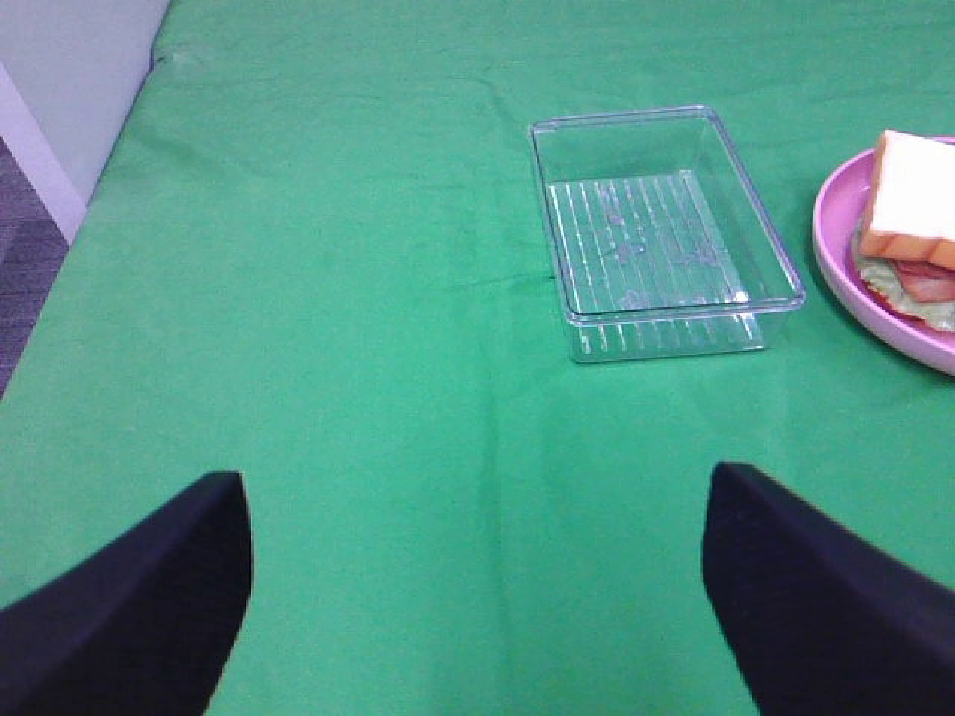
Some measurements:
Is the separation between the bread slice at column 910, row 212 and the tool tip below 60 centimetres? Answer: yes
